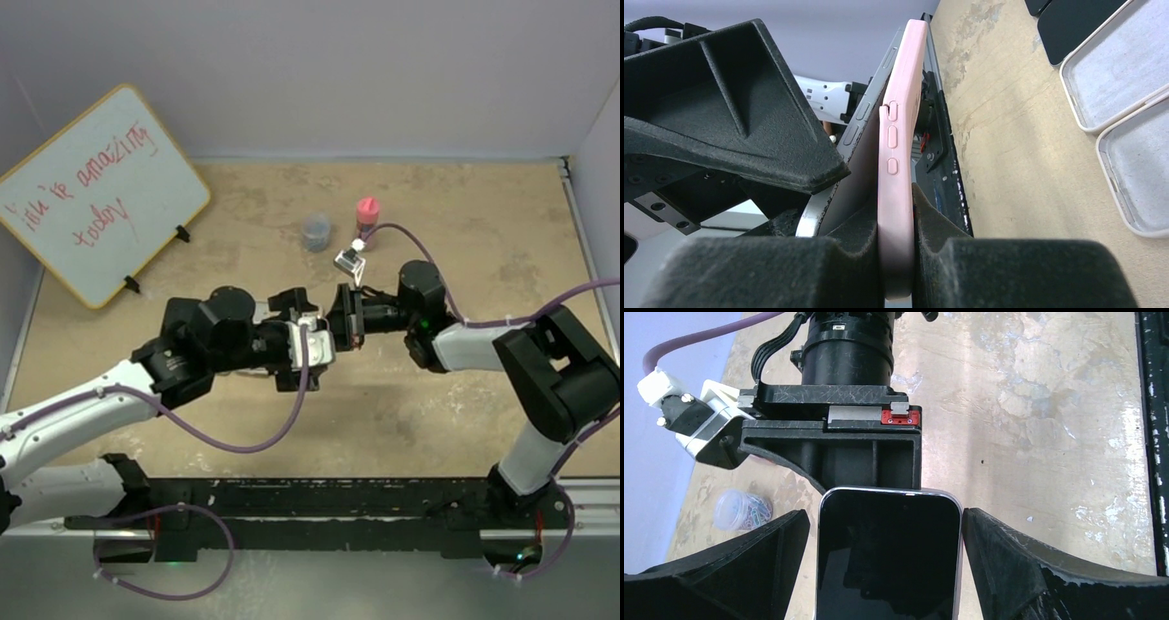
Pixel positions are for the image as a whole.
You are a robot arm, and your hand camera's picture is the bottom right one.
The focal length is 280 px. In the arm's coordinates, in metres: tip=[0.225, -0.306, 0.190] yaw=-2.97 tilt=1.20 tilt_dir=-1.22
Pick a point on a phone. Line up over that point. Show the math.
Phone: at (888, 560)
Spot straight below the gripper: (885, 515)
Error right in the image ≈ 0.005 m
Error up in the image ≈ -0.023 m
Image right, in the arm's axes = (cos(yaw), sin(yaw)) = (cos(-2.97), sin(-2.97)) = (-0.985, -0.171)
Image up, in the arm's axes = (-sin(yaw), cos(yaw)) = (0.171, -0.985)
Move = error right × image right + error up × image up = 0.005 × (-0.985, -0.171) + (-0.023) × (0.171, -0.985) = (-0.009, 0.022) m
Goal = tip + move = (0.225, -0.306) + (-0.009, 0.022) = (0.216, -0.284) m
Length of the move = √((-0.009)² + 0.022²) = 0.024 m
Already lined up (within 0.02 m)? 0.024 ≥ 0.02, so no
